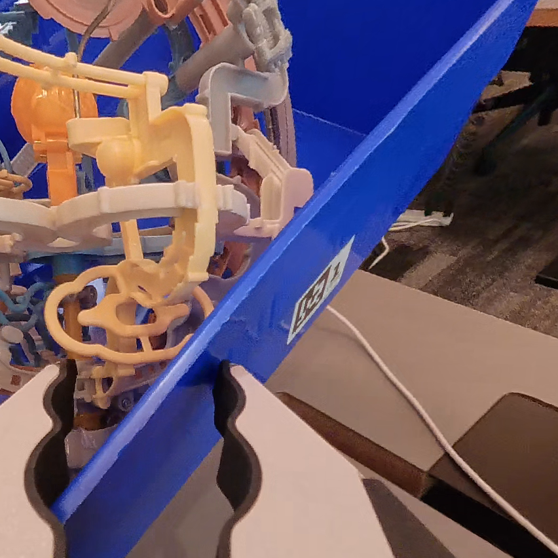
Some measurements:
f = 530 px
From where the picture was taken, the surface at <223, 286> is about 19.8 centimeters away.
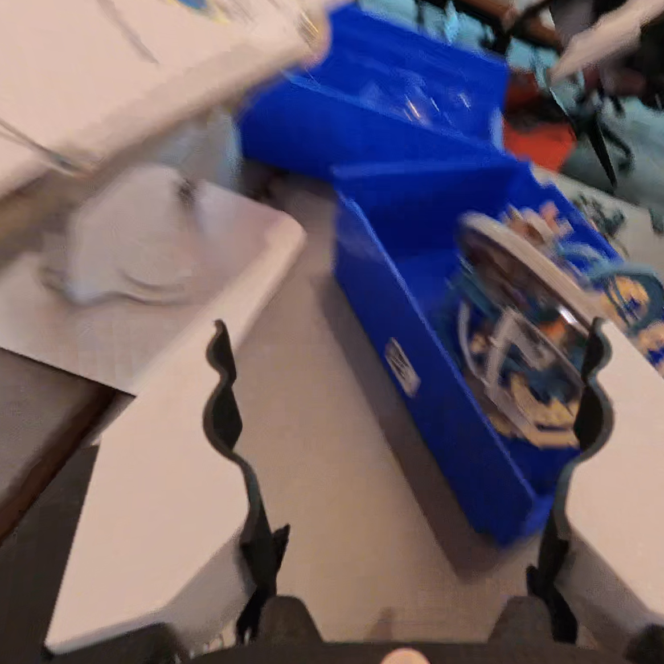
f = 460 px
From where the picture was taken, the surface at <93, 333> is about 36.7 centimeters away.
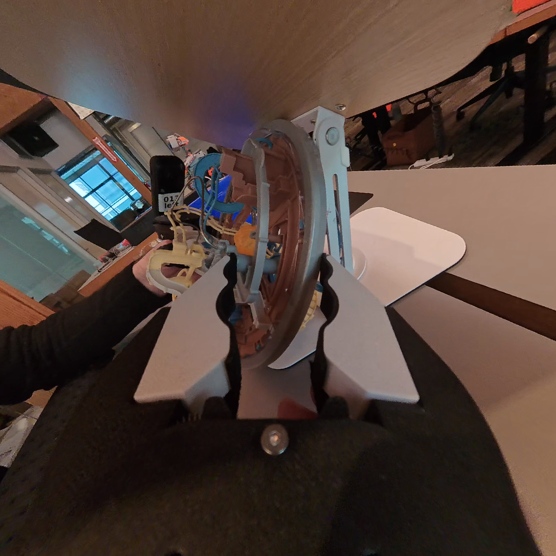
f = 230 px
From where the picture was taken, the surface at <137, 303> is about 40.1 centimeters away.
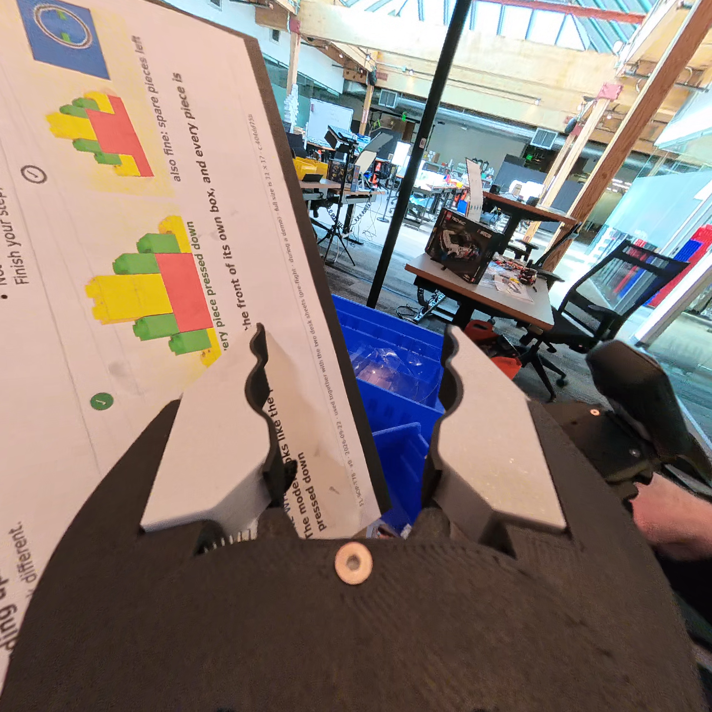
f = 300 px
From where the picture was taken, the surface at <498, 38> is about 471.8 centimeters away.
